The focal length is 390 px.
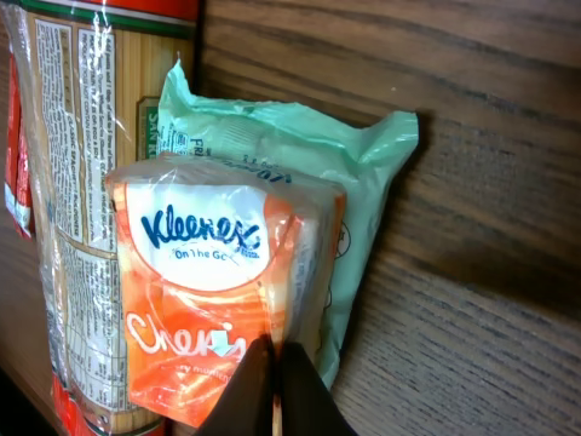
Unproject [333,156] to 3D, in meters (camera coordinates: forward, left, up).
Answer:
(0.095, -0.010, 0.015)

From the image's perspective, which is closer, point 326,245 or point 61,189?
point 326,245

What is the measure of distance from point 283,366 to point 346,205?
1.53 inches

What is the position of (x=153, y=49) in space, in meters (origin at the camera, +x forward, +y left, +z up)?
(0.119, 0.042, 0.052)

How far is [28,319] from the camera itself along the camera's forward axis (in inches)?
11.47

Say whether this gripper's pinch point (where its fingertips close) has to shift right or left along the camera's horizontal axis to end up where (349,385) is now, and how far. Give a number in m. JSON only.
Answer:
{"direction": "right", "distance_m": 0.023}

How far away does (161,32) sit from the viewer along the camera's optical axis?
118 mm

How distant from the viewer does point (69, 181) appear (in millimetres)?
137

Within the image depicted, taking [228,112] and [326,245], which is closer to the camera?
[326,245]

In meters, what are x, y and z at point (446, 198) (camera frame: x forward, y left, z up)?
(0.102, -0.040, 0.005)

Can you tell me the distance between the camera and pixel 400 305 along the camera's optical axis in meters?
0.117

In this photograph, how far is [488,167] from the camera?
0.095 meters

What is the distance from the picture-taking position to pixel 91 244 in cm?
14.2

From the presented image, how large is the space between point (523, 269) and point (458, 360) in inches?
1.29

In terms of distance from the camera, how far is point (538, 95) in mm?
86

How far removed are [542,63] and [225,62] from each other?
90 mm

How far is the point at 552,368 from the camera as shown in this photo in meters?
0.098

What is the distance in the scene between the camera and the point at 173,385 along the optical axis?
10.4cm

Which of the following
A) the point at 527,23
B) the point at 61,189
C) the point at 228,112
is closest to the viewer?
the point at 527,23

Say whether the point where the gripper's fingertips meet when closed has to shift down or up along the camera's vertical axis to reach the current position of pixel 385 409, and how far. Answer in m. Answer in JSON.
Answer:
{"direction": "down", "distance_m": 0.028}

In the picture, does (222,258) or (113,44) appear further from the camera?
(113,44)

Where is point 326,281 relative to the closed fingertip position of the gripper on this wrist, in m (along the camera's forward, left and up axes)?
(0.003, -0.011, 0.019)

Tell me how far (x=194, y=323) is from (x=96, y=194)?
68mm

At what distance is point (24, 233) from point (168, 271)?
20.7 centimetres

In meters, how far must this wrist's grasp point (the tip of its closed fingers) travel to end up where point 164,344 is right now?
0.031

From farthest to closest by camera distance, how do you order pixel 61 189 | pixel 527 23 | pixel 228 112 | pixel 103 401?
pixel 103 401
pixel 61 189
pixel 228 112
pixel 527 23

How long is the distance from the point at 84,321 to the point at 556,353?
166mm
